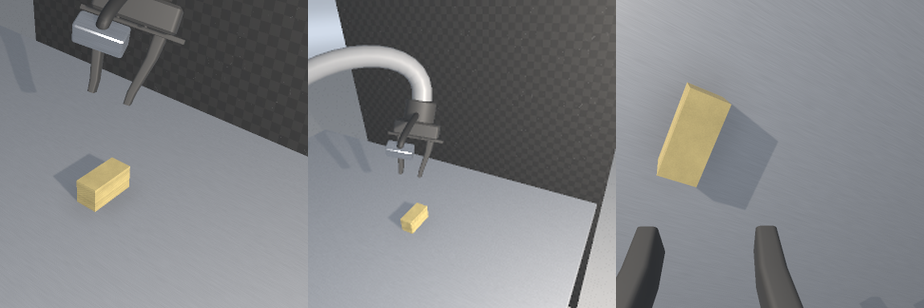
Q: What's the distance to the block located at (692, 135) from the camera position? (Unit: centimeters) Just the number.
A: 21.3
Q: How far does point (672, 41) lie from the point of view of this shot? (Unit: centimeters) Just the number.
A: 21.9
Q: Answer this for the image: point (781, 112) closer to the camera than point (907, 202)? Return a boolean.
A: true
